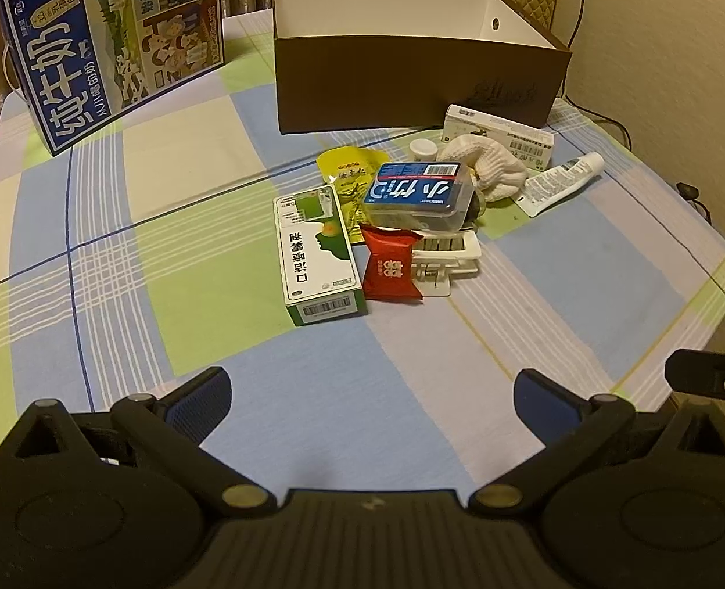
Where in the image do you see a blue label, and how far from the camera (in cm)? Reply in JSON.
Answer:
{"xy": [419, 194], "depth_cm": 33.1}

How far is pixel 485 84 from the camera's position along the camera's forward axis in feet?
1.431

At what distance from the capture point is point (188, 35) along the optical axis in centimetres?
45.7

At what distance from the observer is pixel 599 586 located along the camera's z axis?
0.129 feet

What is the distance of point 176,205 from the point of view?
1.277 feet

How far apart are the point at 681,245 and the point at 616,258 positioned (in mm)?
115

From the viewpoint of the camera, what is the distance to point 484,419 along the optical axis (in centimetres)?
29.0

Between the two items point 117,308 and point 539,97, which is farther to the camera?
point 539,97

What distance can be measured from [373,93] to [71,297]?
0.363m

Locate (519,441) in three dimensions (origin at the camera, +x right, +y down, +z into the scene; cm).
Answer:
(11.0, 10.5, 28.0)

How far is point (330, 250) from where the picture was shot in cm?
32.2

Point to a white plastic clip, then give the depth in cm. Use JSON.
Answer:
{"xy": [444, 256], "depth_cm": 33.2}

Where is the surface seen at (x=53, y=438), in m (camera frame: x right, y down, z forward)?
(-0.070, 0.034, 0.076)

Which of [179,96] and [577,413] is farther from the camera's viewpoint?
[179,96]

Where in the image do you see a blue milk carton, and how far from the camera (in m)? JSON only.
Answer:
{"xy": [111, 32], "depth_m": 0.370}

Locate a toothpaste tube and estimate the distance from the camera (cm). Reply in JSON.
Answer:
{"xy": [560, 183], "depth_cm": 42.3}

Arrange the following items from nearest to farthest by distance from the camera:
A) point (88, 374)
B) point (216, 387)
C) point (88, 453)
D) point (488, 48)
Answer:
point (88, 453)
point (216, 387)
point (88, 374)
point (488, 48)

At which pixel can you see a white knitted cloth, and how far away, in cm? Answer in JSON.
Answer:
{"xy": [491, 163], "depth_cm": 38.0}

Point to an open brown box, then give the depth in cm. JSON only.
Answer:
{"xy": [413, 72], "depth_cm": 41.2}

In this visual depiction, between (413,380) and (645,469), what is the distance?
24.8cm

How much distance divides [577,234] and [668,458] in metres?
0.385

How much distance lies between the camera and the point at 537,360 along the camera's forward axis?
0.317 meters

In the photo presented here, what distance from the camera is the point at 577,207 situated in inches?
16.61
